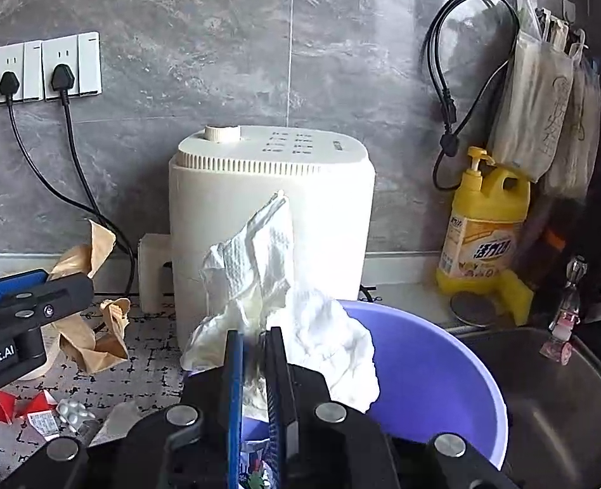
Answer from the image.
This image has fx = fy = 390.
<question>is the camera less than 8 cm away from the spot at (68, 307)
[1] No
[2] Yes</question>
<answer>1</answer>
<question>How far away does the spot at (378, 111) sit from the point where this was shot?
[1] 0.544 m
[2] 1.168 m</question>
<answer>1</answer>
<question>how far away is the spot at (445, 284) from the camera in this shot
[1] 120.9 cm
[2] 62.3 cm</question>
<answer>2</answer>
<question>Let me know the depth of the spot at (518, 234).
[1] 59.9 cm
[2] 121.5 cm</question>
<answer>1</answer>
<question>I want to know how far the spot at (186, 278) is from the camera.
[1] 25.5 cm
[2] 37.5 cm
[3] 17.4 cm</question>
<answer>2</answer>
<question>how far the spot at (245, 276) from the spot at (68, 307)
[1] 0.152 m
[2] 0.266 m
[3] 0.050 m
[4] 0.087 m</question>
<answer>4</answer>
